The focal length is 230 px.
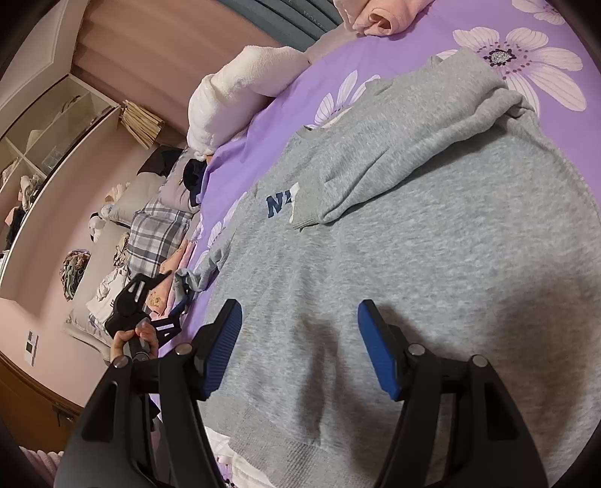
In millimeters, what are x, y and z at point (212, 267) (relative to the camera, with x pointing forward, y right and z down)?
(380, -155, 38)

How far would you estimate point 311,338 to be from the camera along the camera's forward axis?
0.147 meters

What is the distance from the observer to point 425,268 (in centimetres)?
11.4

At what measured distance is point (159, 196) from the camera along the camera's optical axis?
3.464 ft

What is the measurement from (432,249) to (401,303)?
3.6 cm

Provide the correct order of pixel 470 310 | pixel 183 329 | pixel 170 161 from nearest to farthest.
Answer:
1. pixel 470 310
2. pixel 183 329
3. pixel 170 161

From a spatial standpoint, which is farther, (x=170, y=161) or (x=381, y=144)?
(x=170, y=161)

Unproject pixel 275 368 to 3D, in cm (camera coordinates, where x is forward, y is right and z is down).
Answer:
(15.1, -1.9, 9.1)

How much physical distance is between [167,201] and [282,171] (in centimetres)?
88.7

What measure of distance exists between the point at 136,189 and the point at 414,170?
1609 mm

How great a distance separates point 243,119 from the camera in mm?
569

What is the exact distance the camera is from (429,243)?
118 mm

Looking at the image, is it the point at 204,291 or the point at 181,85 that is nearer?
the point at 204,291

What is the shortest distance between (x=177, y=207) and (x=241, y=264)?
2.962ft

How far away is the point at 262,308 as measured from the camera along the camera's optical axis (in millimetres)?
208

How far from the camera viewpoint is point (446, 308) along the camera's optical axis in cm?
9.4

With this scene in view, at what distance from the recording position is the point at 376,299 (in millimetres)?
129

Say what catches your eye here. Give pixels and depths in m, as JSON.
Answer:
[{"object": "grey sweatshirt", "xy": [413, 244], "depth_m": 0.127}]
